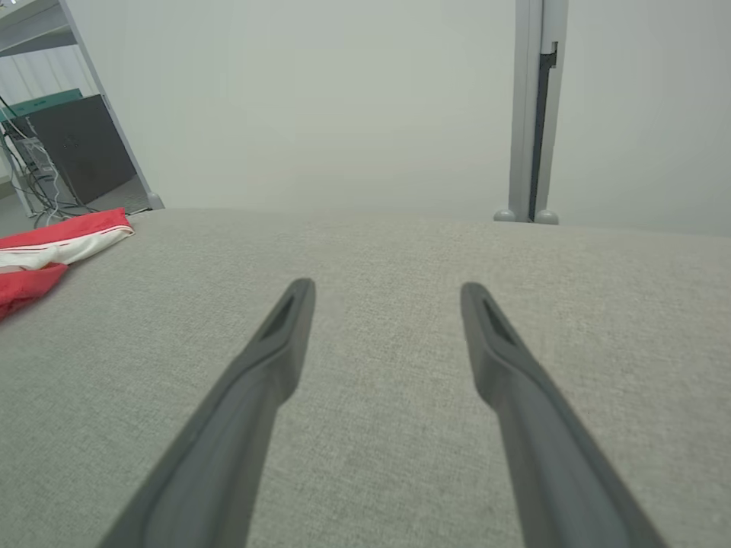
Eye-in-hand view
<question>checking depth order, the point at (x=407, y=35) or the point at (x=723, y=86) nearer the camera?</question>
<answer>The closer one is the point at (x=723, y=86).</answer>
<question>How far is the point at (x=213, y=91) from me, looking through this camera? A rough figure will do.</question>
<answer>Estimated at 774 millimeters.</answer>
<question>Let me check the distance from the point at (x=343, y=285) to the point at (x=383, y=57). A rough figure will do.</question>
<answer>Looks like 461 millimeters.</answer>
